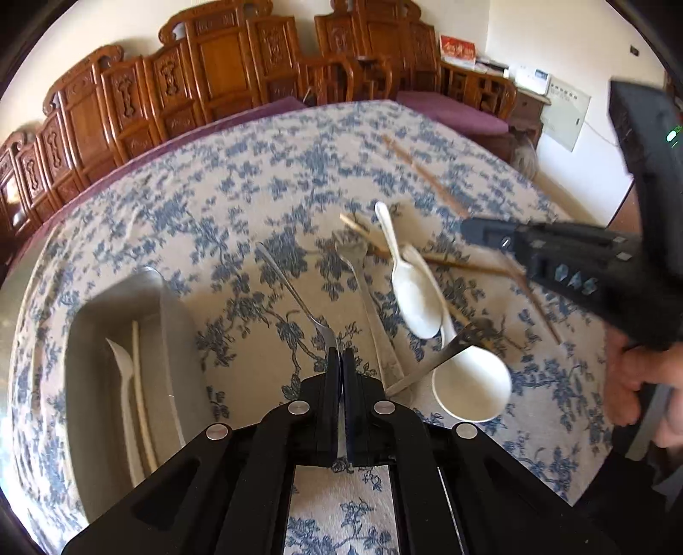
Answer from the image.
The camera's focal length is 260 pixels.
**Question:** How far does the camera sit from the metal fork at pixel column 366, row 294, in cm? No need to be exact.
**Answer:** 22

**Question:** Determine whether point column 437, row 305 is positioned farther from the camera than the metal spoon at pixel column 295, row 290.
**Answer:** no

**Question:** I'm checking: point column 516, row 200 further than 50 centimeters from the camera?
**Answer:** no

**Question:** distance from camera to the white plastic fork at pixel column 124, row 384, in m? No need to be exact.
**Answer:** 0.15

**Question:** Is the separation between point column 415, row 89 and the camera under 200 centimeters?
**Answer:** yes

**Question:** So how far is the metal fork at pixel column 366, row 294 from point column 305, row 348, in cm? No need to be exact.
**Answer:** 7

